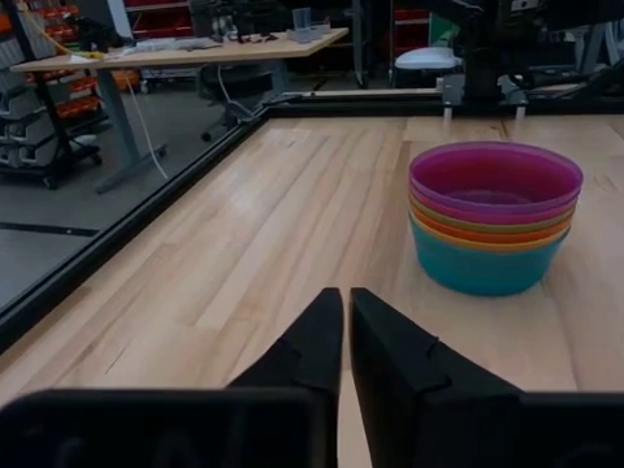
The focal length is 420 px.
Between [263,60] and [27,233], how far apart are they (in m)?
1.790

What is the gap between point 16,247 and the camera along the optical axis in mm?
2415

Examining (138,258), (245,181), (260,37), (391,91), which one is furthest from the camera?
(260,37)

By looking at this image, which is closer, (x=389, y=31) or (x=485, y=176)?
(x=485, y=176)

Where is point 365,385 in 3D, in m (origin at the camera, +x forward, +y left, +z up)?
(0.087, -0.011, -0.031)

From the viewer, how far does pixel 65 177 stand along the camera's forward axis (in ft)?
10.915

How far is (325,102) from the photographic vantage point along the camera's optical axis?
800 mm

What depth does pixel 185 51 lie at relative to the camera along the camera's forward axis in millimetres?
2425

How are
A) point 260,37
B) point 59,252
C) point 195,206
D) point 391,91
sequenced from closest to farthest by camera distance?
1. point 195,206
2. point 391,91
3. point 59,252
4. point 260,37

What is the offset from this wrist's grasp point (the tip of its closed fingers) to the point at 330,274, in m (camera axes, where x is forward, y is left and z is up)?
(0.246, -0.005, -0.014)

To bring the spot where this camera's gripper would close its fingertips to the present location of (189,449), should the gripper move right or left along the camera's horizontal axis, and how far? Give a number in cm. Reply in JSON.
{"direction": "left", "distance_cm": 2.1}

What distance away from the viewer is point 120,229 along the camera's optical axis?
0.439 meters

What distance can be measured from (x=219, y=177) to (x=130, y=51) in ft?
8.555

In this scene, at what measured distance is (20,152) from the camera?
3174mm

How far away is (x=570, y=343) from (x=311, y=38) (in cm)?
227.4

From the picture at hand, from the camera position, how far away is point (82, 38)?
2.947 meters

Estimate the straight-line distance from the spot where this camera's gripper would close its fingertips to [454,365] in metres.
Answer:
0.045

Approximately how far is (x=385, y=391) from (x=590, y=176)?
490 mm

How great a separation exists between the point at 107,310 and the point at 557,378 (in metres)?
0.332

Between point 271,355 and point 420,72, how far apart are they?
2.595 metres

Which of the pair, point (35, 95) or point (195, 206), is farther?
point (35, 95)

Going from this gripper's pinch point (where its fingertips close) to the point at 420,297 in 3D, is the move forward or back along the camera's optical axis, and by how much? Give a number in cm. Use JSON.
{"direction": "forward", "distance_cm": 21.0}

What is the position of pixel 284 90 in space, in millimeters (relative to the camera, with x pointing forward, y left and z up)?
(2511, 166, 854)

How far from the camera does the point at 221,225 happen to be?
45.4 centimetres

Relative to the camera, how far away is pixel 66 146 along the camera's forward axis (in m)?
3.342

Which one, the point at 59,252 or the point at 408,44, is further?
the point at 408,44

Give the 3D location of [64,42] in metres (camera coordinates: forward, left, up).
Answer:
(3.147, 1.857, 1.438)
